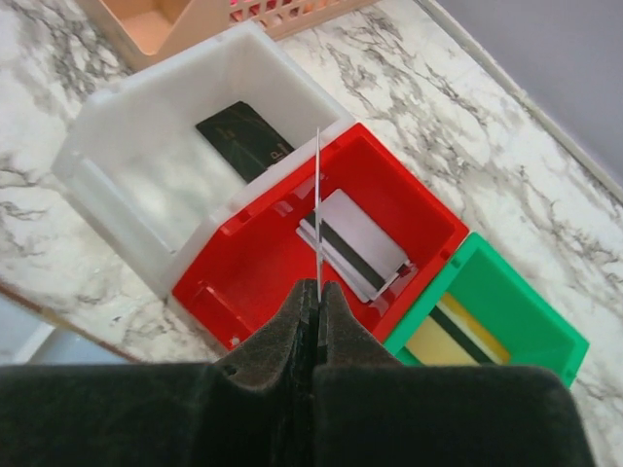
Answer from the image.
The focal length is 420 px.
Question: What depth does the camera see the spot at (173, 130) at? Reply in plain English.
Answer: From the viewpoint of this photo, the spot at (173, 130) is 0.357 metres away.

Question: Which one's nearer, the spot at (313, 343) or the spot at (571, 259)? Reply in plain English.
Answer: Between the spot at (571, 259) and the spot at (313, 343), the nearer to the camera turns out to be the spot at (313, 343).

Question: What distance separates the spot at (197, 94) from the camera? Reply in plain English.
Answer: The camera's distance to the spot at (197, 94) comes out to 0.341 metres.

